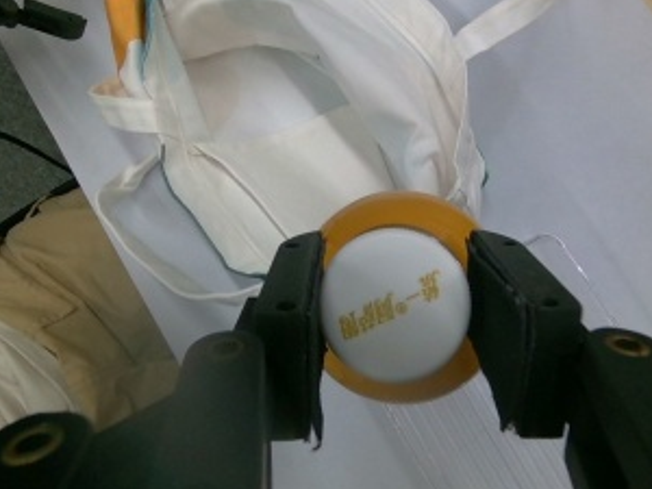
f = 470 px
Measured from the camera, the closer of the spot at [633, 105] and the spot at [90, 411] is the spot at [633, 105].
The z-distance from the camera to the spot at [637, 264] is 36.8 centimetres.
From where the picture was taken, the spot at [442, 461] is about 37.6 centimetres away.
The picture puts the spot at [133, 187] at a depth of 41.9 centimetres.
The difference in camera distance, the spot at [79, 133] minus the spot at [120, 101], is 10.5 centimetres.
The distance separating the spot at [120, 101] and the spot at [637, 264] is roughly 41.3 centimetres.
